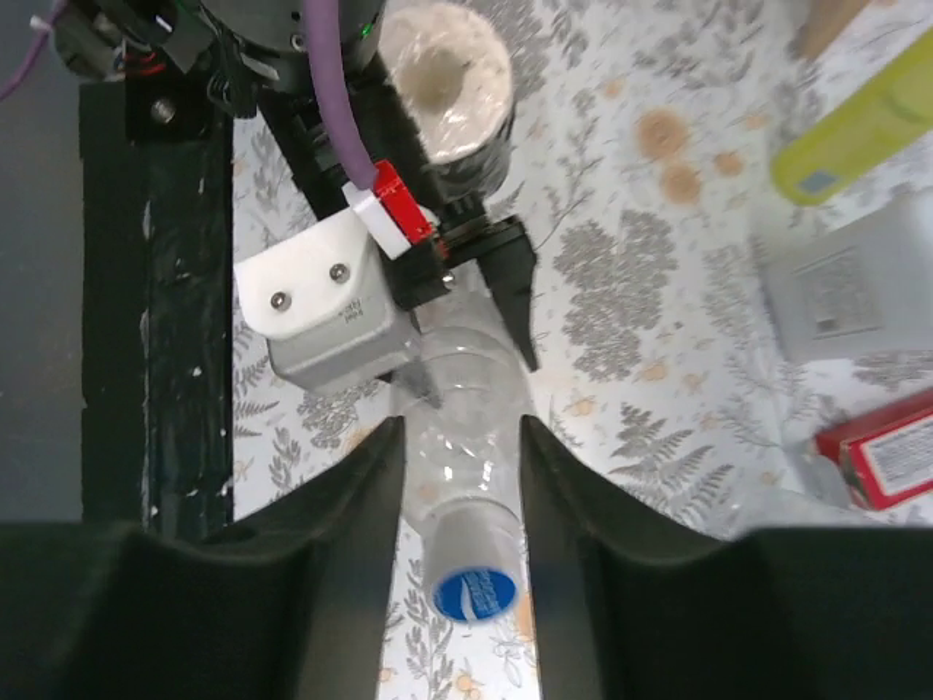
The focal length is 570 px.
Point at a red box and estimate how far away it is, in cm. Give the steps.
Pixel: (882, 451)
Edge pixels: (871, 413), (907, 499)
Size in the image = √((907 − 871)² + (499 − 413)²) = 93 px
True size ≈ 5.9 cm
Distance = focal length × true size / size in the image = 570 × 5.9 / 93 = 36.2 cm
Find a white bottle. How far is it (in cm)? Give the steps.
Pixel: (850, 295)
Edge pixels: (847, 226), (860, 355)
Size in the image = √((860 − 847)² + (355 − 226)²) = 130 px
True size ≈ 7.5 cm
Distance = focal length × true size / size in the image = 570 × 7.5 / 130 = 32.9 cm
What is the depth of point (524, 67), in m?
0.442
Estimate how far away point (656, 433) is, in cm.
41.7
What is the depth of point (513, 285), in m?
0.245
